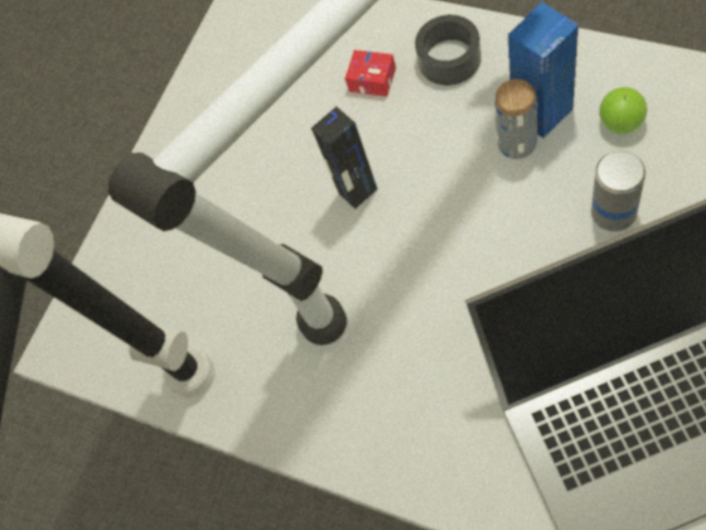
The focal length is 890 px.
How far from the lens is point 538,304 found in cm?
110.2

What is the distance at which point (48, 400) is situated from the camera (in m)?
2.09

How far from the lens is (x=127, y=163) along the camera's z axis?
2.650ft

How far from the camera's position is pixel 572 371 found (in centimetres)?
117.7

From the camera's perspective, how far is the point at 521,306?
43.19 inches

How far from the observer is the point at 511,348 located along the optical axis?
1.13m

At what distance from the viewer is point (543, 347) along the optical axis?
3.749 feet

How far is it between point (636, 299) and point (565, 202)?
0.761ft

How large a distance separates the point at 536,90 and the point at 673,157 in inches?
9.29

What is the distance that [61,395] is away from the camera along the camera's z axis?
6.862 ft

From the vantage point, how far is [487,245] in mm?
1309

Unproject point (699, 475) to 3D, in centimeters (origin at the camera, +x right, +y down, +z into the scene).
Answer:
(43.5, 26.4, 111.2)

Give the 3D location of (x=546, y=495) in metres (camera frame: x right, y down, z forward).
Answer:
(0.248, 0.294, 1.137)

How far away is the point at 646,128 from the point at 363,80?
44.3 cm

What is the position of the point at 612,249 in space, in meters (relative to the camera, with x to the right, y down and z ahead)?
(0.315, -0.019, 1.079)

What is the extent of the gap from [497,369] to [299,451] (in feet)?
0.99
